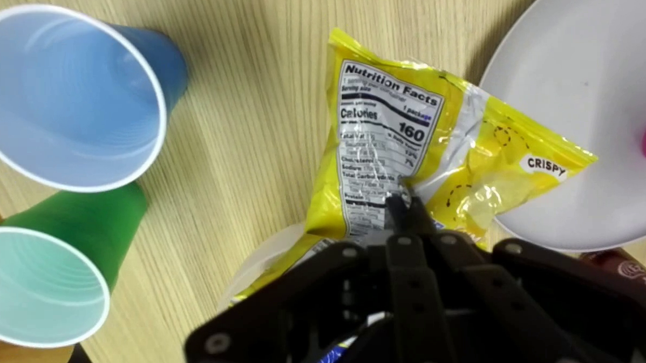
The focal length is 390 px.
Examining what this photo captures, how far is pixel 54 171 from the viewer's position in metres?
0.22

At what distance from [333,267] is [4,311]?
0.27 m

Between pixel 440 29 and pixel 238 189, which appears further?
pixel 238 189

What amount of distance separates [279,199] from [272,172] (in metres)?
0.03

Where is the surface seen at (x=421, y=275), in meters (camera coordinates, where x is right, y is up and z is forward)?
(0.025, -0.023, 0.098)

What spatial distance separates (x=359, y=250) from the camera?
12.2 centimetres

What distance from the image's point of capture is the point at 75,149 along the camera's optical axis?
23.4 cm

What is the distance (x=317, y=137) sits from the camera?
331mm

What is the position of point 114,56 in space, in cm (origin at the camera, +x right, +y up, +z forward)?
(-15.1, 9.0, 29.0)

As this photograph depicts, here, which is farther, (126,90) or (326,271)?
(126,90)

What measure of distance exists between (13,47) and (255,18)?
14.7 centimetres

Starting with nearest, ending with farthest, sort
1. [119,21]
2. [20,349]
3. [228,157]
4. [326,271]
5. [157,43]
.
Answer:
[326,271], [157,43], [119,21], [228,157], [20,349]

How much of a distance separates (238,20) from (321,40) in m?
0.06

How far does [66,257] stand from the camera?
0.31 metres

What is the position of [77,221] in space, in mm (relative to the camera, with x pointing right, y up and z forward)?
(-155, -26, 253)

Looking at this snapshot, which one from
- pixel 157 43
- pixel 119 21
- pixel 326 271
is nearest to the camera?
pixel 326 271

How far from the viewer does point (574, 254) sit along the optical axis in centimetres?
39.6

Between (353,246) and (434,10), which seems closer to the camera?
(353,246)

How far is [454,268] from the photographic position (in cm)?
10.7

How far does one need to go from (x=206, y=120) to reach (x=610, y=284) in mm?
287

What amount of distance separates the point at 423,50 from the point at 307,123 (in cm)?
10.7

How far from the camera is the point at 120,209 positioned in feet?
0.98

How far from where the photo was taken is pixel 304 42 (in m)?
0.30
